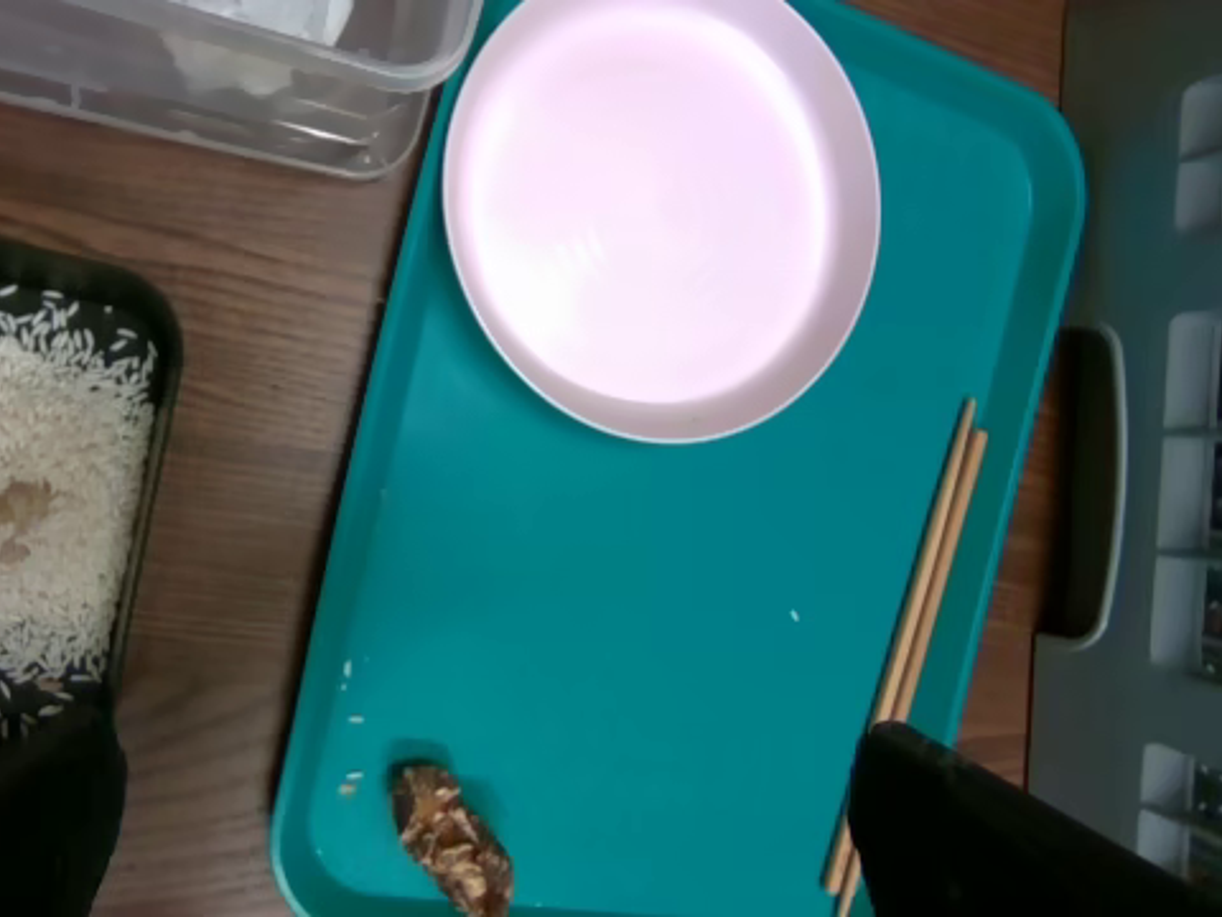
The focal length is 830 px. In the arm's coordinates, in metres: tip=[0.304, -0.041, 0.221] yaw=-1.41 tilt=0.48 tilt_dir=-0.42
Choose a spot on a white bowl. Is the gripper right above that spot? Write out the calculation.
White bowl: pixel (660, 174)
Where the gripper would land: (321, 515)
Error right in the image: about 0.134 m
Error up in the image: about 0.137 m
Image right, in the arm's axes = (cos(yaw), sin(yaw)) = (cos(-1.41), sin(-1.41)) = (0.160, -0.987)
Image up, in the arm's axes = (-sin(yaw), cos(yaw)) = (0.987, 0.160)
Move = error right * image right + error up * image up = 0.134 * (0.160, -0.987) + 0.137 * (0.987, 0.160) = (0.157, -0.110) m
New position = tip + move = (0.304, -0.041) + (0.157, -0.110) = (0.461, -0.151) m
Distance to move = sqrt(0.157^2 + (-0.110)^2) = 0.192 m
Lined up (within 0.02 m)? 0.192 >= 0.02, so no
